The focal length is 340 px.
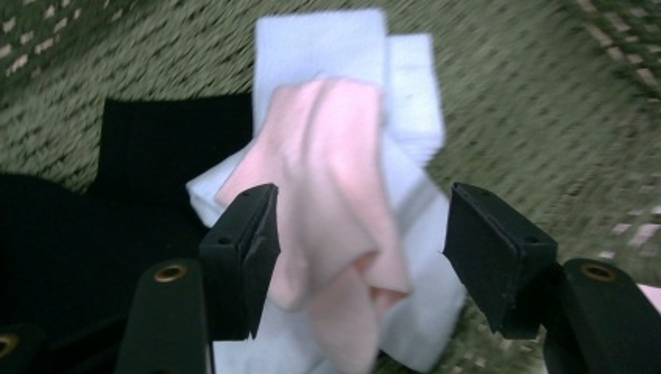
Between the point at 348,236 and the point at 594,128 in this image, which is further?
the point at 594,128

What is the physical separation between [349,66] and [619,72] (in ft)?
0.597

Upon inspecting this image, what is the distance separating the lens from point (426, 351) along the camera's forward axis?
6.36 inches

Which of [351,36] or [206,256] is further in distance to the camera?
[351,36]

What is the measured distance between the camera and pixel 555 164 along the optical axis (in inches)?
8.06

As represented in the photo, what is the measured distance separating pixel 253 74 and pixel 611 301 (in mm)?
180

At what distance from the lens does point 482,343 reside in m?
0.152

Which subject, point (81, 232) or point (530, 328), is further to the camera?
point (81, 232)

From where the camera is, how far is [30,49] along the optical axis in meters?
0.167

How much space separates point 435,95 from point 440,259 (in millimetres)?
92

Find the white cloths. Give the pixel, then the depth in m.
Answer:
(328, 53), 0.179 m

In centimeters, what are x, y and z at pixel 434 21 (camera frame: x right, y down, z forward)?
(6.4, -10.2, 20.7)

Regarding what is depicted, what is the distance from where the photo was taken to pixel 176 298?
6.1 cm

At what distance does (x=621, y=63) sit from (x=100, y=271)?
322mm

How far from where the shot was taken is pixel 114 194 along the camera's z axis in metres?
0.164

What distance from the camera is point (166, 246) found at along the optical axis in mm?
161

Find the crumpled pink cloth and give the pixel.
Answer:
[335,226]

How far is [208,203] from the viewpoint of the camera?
6.12 inches

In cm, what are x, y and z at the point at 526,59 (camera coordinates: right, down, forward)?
(12.3, -8.0, 21.1)
